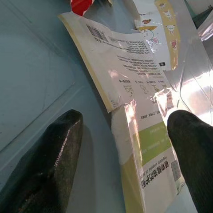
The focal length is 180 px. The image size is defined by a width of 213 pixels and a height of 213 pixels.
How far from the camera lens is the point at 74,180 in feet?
0.304

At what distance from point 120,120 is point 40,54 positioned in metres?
0.063

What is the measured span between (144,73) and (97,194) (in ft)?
0.365

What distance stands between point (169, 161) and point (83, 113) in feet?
0.235

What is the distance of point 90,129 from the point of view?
115mm

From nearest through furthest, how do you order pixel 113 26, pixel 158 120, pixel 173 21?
1. pixel 158 120
2. pixel 113 26
3. pixel 173 21

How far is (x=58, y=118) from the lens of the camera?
0.096m

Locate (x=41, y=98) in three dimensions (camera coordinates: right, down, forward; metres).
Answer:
(-0.035, -0.004, 0.098)

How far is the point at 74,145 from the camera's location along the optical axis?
85 millimetres

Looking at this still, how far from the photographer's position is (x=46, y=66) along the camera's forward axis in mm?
108

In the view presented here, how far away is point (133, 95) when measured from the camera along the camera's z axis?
0.128 m

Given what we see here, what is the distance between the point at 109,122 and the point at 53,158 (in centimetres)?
6.3

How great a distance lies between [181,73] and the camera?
0.945ft

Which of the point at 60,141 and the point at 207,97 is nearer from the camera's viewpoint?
the point at 60,141

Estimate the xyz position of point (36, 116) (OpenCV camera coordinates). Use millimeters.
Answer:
(-36, 5, 94)

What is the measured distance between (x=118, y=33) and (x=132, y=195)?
143 millimetres

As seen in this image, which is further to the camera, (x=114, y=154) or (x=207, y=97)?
(x=207, y=97)

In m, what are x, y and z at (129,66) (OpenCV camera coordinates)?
(0.020, -0.034, 0.155)

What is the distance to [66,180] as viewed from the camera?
7.2 cm

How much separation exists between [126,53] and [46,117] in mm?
102

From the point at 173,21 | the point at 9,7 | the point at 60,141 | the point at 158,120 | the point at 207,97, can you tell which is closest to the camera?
the point at 60,141

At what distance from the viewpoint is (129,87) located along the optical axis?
0.130 meters

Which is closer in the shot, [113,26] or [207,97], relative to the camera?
[113,26]
